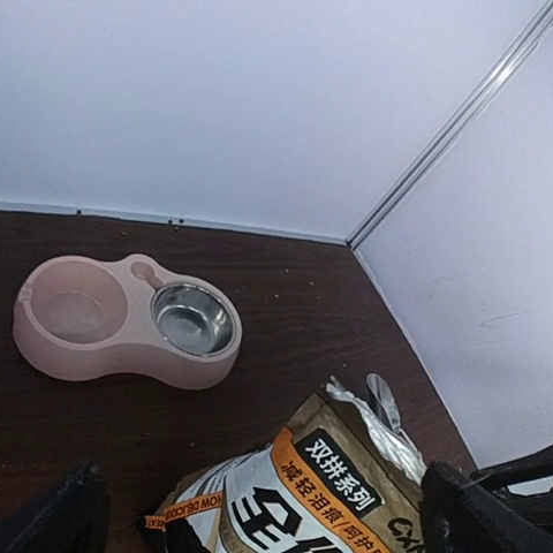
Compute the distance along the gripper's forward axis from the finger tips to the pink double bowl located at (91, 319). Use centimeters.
I'd say 34.4 centimeters.
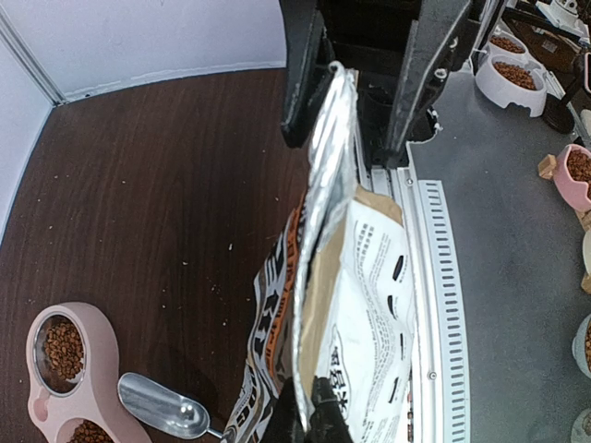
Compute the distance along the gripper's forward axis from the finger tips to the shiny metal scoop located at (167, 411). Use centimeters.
I'd say 12.0 centimeters.
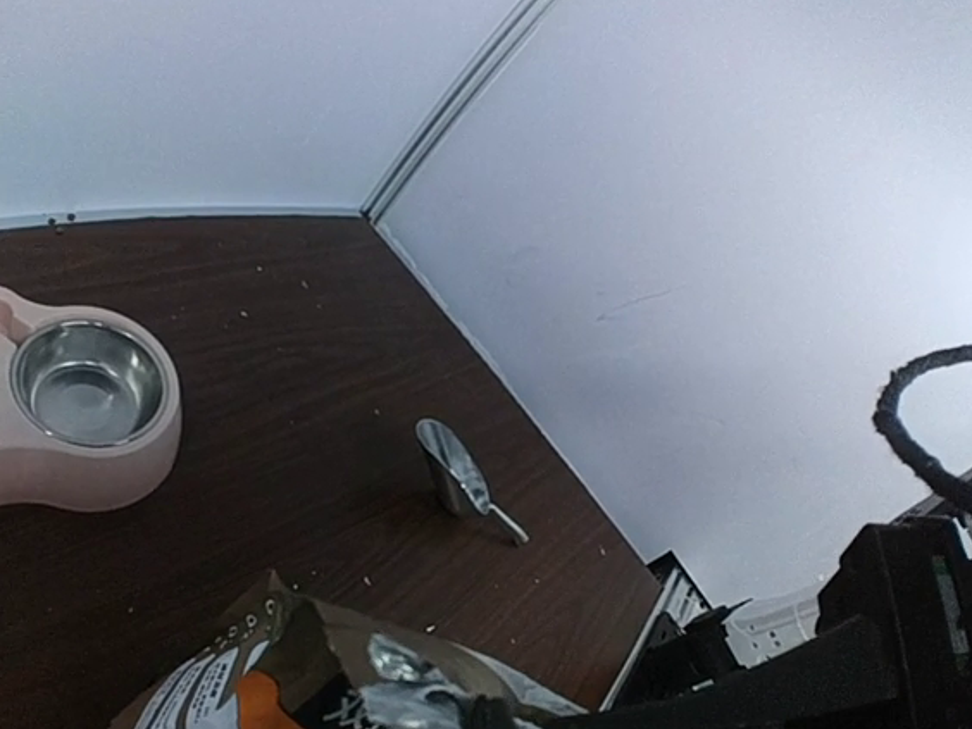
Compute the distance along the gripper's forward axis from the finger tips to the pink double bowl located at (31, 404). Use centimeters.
I'd say 23.7 centimeters.
